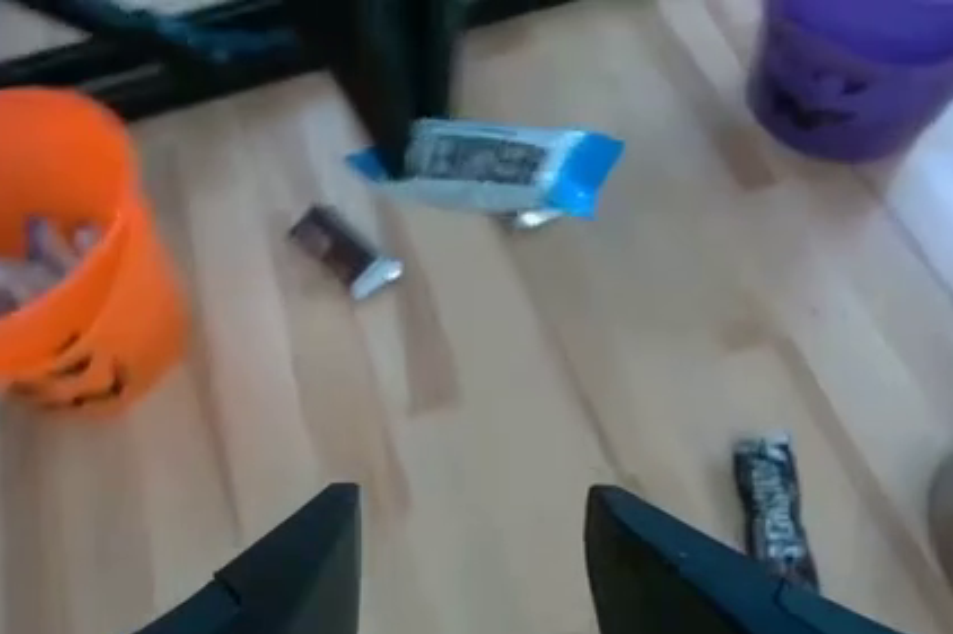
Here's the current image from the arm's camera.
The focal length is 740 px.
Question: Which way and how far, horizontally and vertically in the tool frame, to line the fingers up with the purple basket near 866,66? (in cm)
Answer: 21.2 centimetres right, then 8.5 centimetres up.

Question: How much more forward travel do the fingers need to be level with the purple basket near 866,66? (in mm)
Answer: 307 millimetres.

